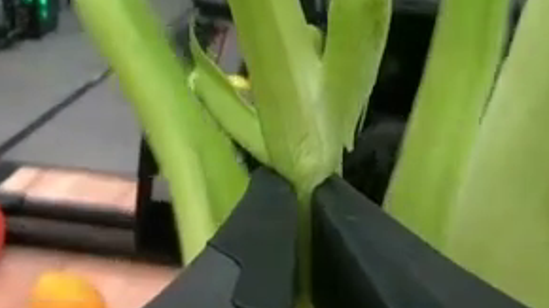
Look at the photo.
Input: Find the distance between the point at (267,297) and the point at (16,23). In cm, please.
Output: About 499.6cm.
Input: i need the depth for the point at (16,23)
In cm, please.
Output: About 453.4cm.
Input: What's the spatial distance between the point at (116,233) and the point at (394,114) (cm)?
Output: About 50.4cm.
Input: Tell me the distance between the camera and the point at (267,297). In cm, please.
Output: About 6.5cm.
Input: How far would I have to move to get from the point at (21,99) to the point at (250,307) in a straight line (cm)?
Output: About 371.9cm.
